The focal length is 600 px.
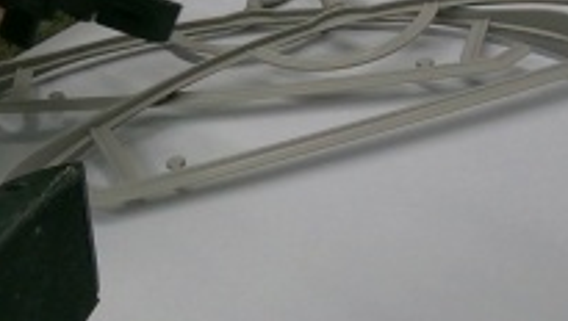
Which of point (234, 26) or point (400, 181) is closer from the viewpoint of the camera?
point (400, 181)

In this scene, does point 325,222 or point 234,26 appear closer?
point 325,222

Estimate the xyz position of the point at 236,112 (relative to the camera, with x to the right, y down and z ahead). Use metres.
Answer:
(-0.027, -0.029, 0.360)

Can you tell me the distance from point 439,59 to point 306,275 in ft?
0.567

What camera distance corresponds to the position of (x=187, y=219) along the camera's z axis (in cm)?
30.1

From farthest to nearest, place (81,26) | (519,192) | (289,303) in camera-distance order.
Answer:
(81,26) → (519,192) → (289,303)

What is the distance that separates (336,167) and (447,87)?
89mm

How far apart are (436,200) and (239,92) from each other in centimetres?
13.9

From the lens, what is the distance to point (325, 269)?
264 millimetres

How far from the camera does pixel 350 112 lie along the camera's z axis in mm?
341

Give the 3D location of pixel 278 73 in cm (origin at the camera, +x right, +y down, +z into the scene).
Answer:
(-0.3, -5.6, 38.5)

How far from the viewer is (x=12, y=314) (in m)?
0.075

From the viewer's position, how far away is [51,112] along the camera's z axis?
0.371m

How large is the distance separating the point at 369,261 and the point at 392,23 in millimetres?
195

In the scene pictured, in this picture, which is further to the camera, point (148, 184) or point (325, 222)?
point (148, 184)

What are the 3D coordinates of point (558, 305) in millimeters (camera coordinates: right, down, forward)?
(107, 57, 229)

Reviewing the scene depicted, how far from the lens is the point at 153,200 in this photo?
1.034 ft

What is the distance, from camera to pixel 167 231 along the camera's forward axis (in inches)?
11.73

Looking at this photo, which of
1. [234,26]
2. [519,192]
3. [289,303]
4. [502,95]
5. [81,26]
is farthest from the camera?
[81,26]

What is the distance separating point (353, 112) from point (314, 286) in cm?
11.9

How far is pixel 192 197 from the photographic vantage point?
1.026 feet

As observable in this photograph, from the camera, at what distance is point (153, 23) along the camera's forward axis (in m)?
0.315

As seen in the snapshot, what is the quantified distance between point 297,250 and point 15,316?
204 millimetres
